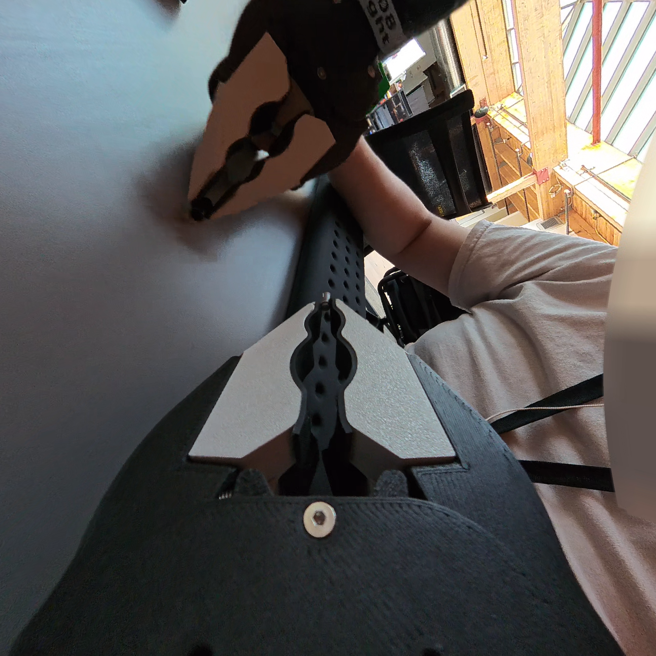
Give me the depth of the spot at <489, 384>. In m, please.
Looks like 0.267 m.
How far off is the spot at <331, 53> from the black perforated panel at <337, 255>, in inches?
My estimate is 5.9 in.
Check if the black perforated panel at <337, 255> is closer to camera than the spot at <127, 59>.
Nope.
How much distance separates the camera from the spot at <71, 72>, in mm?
Depth: 132 mm.
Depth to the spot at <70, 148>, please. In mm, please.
Around 121 mm.
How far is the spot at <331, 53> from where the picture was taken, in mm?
Around 172 mm.
